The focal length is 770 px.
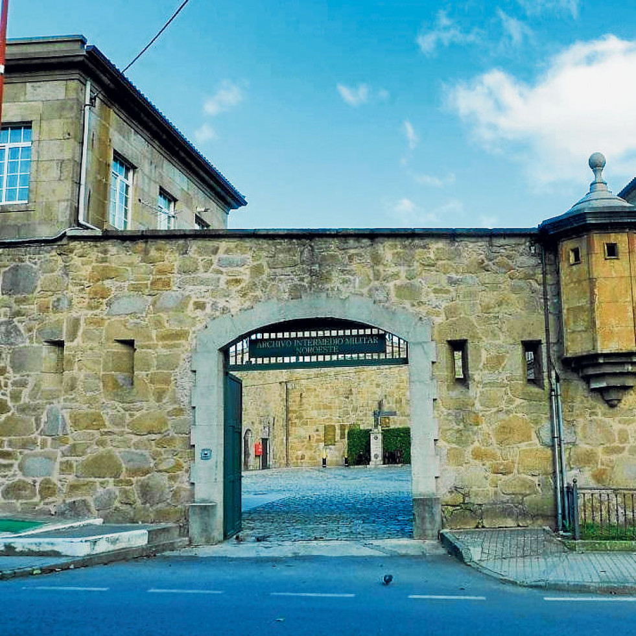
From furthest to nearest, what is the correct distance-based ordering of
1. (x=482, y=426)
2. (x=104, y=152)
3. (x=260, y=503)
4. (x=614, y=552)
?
(x=260, y=503) → (x=104, y=152) → (x=482, y=426) → (x=614, y=552)

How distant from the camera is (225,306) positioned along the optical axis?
1127 cm

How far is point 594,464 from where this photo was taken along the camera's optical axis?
35.1 feet

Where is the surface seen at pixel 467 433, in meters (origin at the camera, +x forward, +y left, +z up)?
(10.88, -2.10, -1.62)

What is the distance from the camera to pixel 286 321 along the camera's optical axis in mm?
11250

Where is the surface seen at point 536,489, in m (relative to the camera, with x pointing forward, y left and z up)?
(10.69, -3.02, -2.36)

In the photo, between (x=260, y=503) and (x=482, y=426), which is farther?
(x=260, y=503)

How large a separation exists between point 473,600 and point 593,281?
5331 millimetres

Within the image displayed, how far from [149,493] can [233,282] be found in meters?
3.23

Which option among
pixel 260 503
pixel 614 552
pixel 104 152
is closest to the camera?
pixel 614 552

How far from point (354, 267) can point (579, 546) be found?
4.80 metres

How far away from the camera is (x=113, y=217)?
1459 centimetres

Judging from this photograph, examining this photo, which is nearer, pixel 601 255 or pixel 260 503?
pixel 601 255

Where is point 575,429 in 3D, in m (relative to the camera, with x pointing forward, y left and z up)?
(10.83, -3.60, -1.56)

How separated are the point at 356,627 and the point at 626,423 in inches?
253

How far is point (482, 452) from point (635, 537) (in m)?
2.21

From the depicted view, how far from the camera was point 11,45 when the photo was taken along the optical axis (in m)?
13.4

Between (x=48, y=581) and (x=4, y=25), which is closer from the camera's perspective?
(x=48, y=581)

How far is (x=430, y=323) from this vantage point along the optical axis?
11.1 m

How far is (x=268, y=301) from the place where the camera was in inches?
442

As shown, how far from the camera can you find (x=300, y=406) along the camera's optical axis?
38.8 metres

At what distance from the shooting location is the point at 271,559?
31.3 ft

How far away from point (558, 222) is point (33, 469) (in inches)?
325
